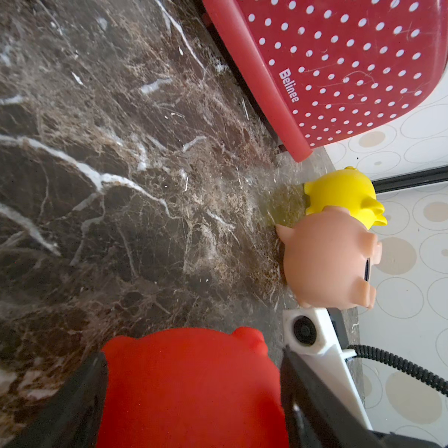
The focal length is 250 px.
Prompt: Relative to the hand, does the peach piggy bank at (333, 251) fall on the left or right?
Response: right

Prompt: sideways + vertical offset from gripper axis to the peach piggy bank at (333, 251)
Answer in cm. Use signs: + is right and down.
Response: (15.7, 6.2)

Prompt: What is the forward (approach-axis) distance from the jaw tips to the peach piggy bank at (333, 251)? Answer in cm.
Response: 17.2

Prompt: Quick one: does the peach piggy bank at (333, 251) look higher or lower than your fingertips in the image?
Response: higher

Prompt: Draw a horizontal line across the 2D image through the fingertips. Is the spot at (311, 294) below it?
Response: no

